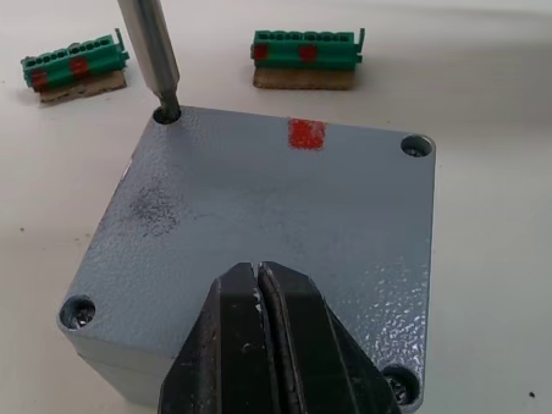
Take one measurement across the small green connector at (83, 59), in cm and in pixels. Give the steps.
Actual span ≈ 4.7 cm
Edge pixels: (25, 78), (123, 47)
Apparent span = √((123 - 25)² + (78 - 47)²) = 103 px
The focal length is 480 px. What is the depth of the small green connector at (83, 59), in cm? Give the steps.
Depth = focal length × actual span / apparent span = 480 × 4.7 / 103 = 21.9 cm
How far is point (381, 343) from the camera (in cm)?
9.2
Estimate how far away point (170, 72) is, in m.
0.119
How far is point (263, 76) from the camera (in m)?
0.214
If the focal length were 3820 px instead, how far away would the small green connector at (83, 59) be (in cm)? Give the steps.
Depth = focal length × actual span / apparent span = 3820 × 4.7 / 103 = 174.3 cm
